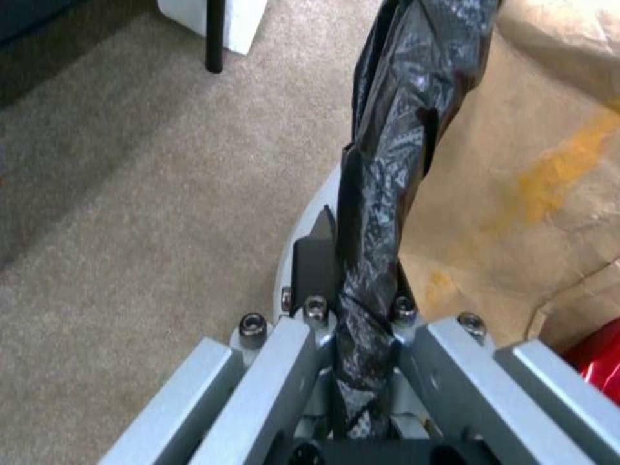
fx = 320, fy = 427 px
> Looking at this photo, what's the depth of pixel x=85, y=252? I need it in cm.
35.2 cm
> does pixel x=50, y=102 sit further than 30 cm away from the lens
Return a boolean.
true
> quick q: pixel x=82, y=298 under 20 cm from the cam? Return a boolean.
false
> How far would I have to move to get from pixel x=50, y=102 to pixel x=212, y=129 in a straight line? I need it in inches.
7.6 in
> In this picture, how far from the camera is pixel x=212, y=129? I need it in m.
0.447 m
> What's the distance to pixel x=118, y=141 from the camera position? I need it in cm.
40.0 cm
